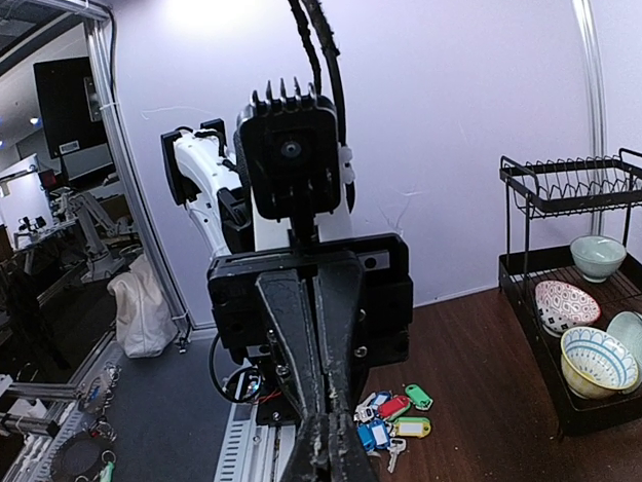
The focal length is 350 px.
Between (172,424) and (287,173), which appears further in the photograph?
(172,424)

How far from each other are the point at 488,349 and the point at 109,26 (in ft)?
3.01

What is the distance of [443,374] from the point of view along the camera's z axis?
0.49 metres

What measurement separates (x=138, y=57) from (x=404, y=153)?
0.55 m

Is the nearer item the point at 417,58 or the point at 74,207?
the point at 417,58

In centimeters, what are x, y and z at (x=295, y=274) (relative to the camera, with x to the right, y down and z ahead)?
(-1.1, 1.4, 14.8)

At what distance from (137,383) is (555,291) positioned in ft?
2.56

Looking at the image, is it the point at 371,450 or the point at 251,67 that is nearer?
the point at 371,450

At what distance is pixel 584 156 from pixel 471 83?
13.24 inches

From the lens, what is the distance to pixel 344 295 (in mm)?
138

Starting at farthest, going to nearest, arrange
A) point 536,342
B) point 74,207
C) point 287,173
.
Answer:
point 74,207 > point 536,342 > point 287,173

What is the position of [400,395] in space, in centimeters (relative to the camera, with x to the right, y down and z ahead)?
(11.6, 22.7, 47.1)

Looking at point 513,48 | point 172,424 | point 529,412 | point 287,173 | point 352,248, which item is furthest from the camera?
point 513,48

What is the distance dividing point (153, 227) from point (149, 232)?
14 millimetres

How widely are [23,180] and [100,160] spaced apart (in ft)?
5.29

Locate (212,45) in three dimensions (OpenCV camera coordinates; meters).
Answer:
(-0.200, -0.357, 0.550)

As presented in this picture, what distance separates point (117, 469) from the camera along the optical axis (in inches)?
15.61

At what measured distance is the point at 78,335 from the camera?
92.49 inches

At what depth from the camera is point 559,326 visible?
41.1 centimetres

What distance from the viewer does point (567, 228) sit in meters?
0.69

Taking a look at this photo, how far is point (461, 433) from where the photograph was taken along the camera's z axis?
38.0cm

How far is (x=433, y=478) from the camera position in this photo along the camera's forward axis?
33.1 cm

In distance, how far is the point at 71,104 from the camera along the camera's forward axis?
1.980 ft
